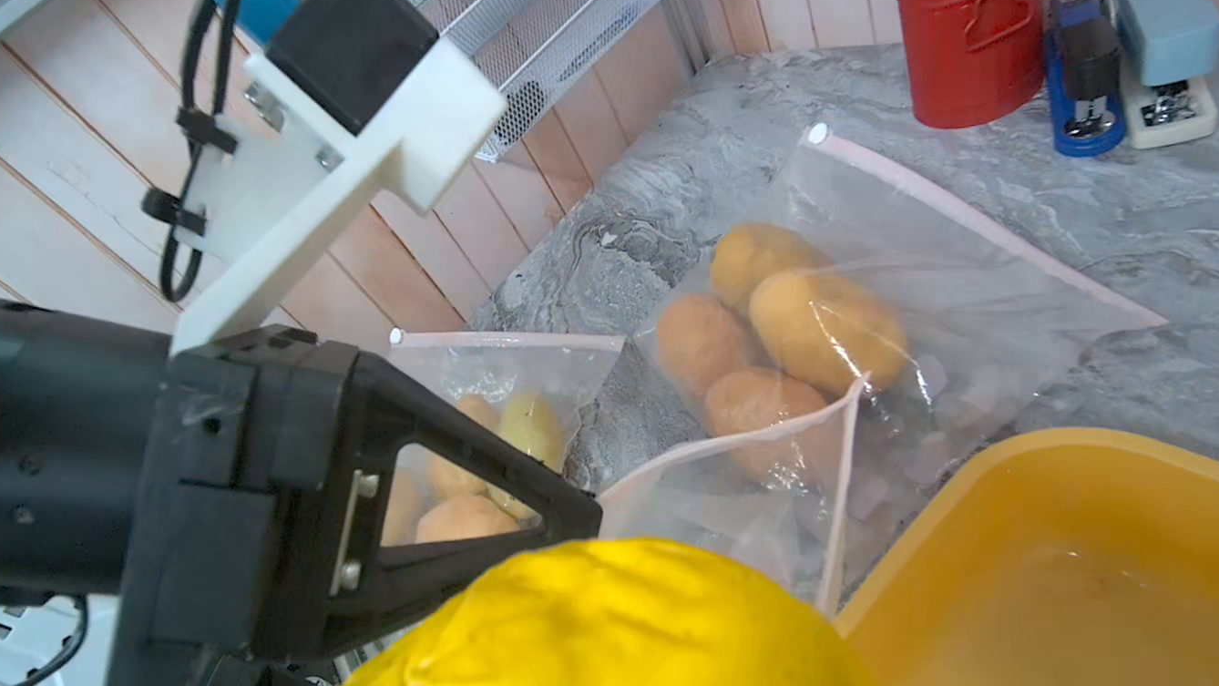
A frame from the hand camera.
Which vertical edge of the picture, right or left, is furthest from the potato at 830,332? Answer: left
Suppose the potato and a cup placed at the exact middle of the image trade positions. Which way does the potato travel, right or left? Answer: left
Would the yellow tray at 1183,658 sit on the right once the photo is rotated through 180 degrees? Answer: no
